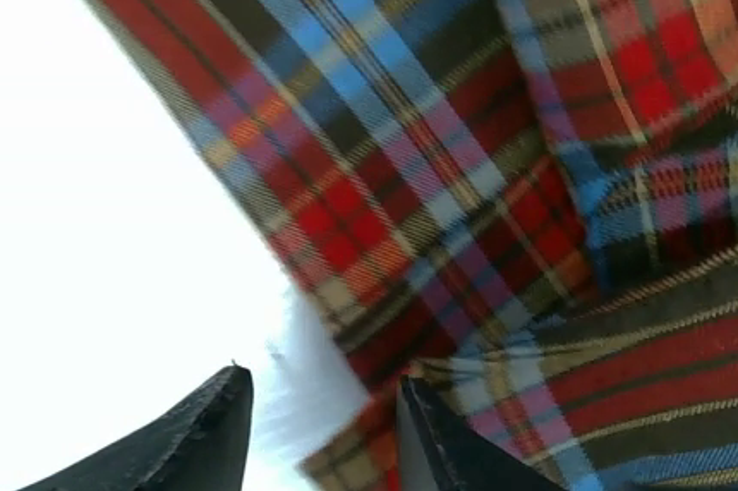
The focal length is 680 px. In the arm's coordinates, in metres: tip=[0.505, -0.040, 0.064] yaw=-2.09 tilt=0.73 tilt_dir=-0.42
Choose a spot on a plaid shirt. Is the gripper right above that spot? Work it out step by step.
Plaid shirt: pixel (604, 186)
Where the gripper would land: (337, 350)
Gap right in the image ≈ 0.061 m
Gap up in the image ≈ 0.045 m
Image right, in the arm's axes = (cos(yaw), sin(yaw)) = (cos(-2.09), sin(-2.09)) = (-0.496, -0.868)
Image up, in the arm's axes = (-sin(yaw), cos(yaw)) = (0.868, -0.496)
Move = gap right × image right + gap up × image up = 0.061 × (-0.496, -0.868) + 0.045 × (0.868, -0.496) = (0.009, -0.075) m
New position = tip + move = (0.505, -0.040) + (0.009, -0.075) = (0.514, -0.115) m
Length of the move = √(0.009² + (-0.075)²) = 0.076 m
Lined up (within 0.02 m)? 0.076 ≥ 0.02, so no
